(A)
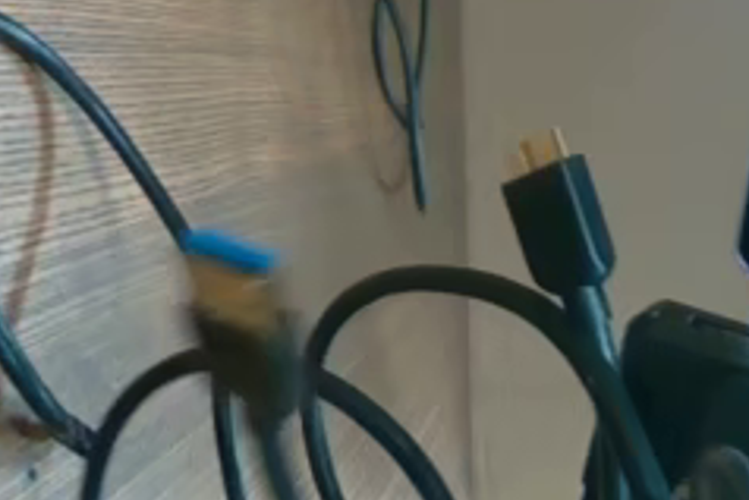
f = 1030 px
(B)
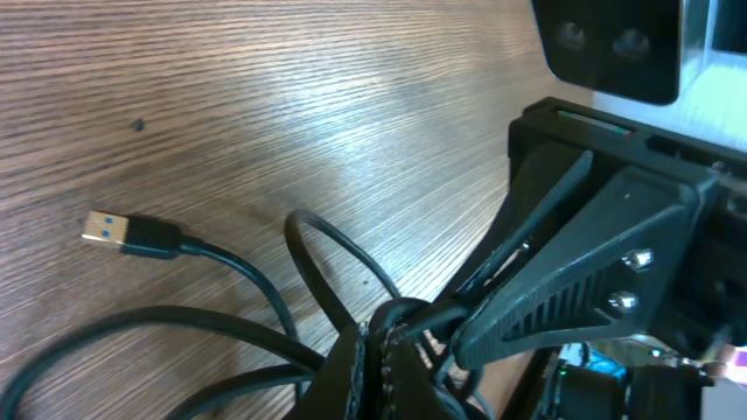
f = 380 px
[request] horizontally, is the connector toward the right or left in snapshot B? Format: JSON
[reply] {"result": "left"}
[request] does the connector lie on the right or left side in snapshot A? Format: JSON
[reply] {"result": "right"}
